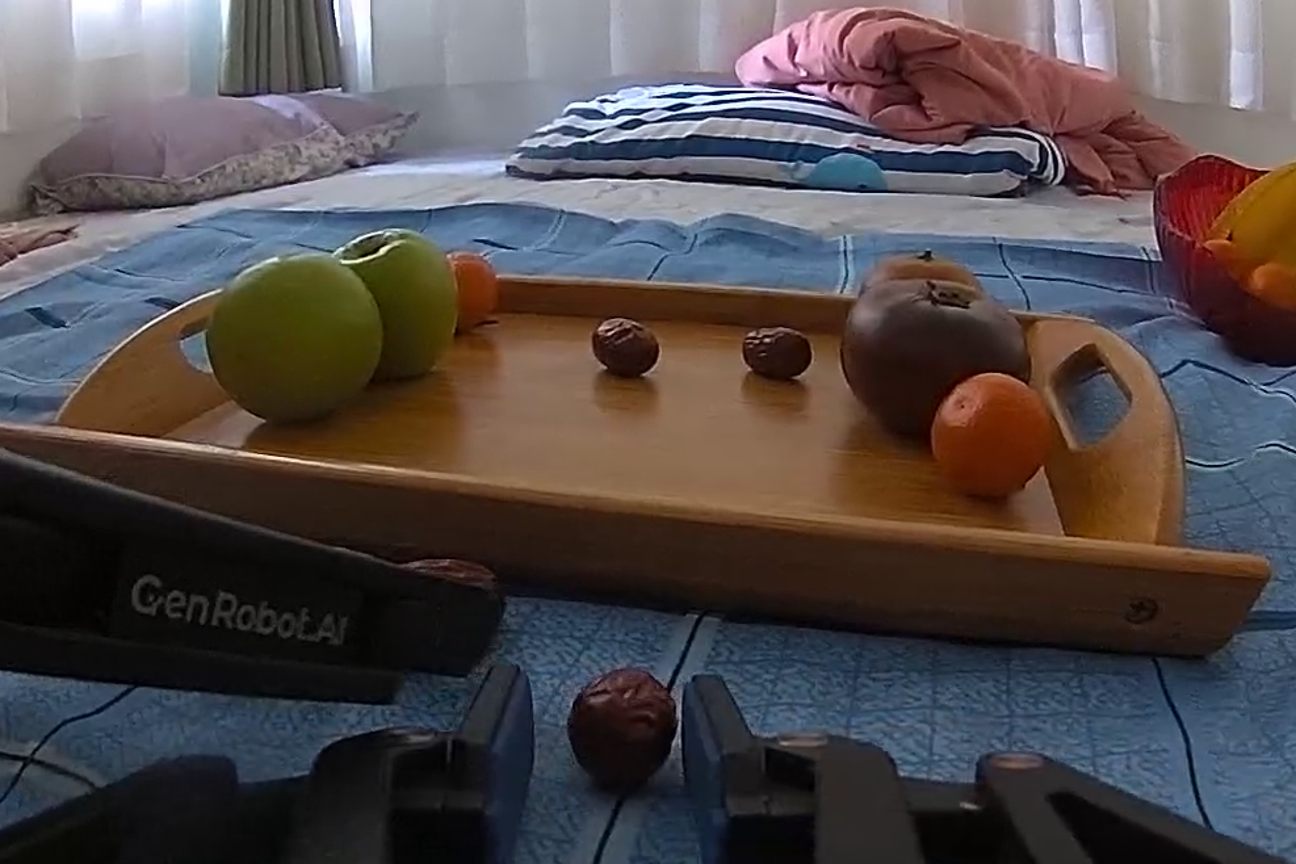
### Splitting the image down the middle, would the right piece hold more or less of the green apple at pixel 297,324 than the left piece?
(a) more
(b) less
b

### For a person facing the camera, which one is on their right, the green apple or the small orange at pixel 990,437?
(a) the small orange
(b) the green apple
b

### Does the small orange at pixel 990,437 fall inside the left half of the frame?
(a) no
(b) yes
a

